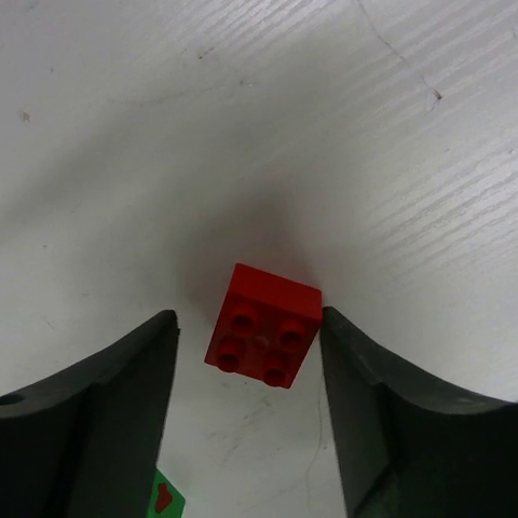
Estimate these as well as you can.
### L/R offset to the red lego from the tips, in centimeters?
0.7 centimeters to the right.

### From this vantage point, how far off is the red lego, in centimeters?
13.7 centimeters from the camera.

